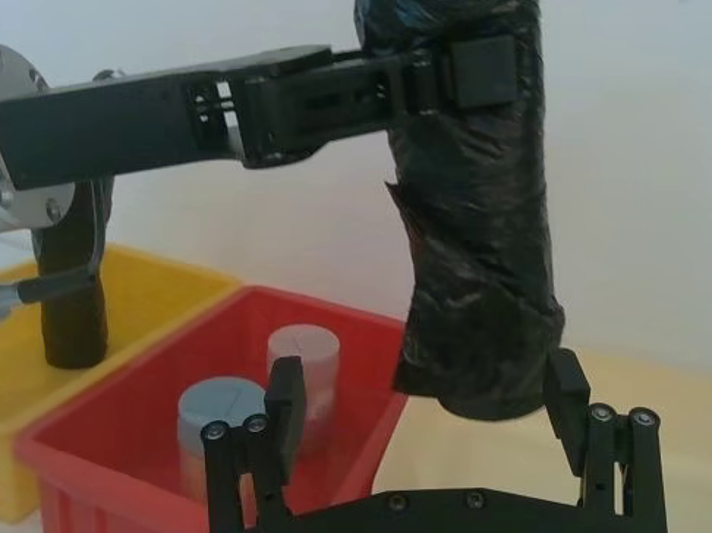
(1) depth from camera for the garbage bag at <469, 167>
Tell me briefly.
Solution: Looks like 6.3 inches.
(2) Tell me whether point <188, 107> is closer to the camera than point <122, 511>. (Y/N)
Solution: Y
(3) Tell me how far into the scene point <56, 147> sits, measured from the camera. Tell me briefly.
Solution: It's roughly 6.5 inches from the lens.
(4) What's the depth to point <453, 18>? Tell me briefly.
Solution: It's about 5.7 inches away.
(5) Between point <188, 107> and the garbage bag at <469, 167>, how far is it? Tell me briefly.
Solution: Looks like 3.1 inches.
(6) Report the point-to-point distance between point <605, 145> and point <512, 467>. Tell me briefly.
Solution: Around 10.4 inches, point to point.
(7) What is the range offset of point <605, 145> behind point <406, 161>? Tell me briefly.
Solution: by 11.4 inches
